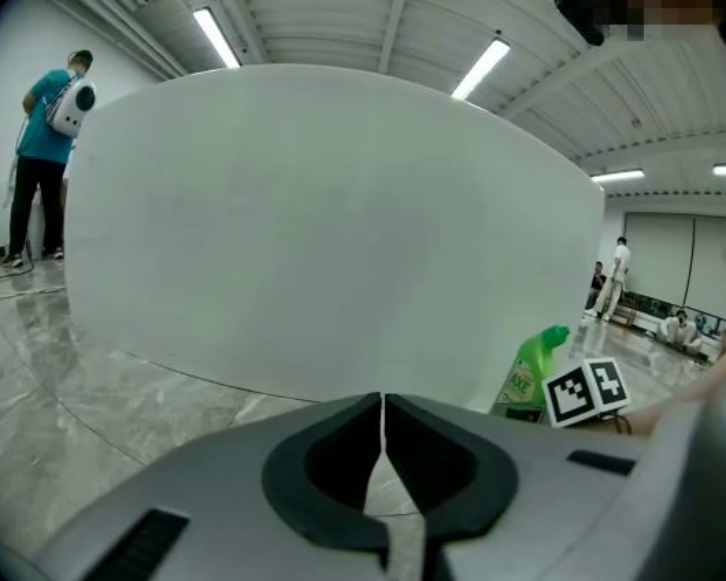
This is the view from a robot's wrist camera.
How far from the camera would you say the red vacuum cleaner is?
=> I can't answer that: there isn't a red vacuum cleaner in the photo.
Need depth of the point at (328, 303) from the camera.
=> Approximately 311 mm.
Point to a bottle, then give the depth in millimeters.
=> (533, 374), 235 mm
